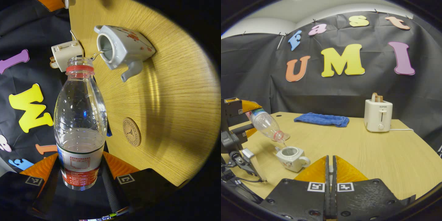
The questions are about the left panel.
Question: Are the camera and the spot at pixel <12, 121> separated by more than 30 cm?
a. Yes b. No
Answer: a

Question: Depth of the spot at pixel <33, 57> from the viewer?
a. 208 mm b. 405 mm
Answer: b

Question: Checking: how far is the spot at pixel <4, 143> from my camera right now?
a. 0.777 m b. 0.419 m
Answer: b

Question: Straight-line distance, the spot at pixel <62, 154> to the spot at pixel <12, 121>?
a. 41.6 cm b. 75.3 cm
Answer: b

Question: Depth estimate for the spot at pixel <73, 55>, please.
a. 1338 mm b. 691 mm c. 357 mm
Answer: c

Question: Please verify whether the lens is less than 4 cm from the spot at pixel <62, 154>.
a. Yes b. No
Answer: b

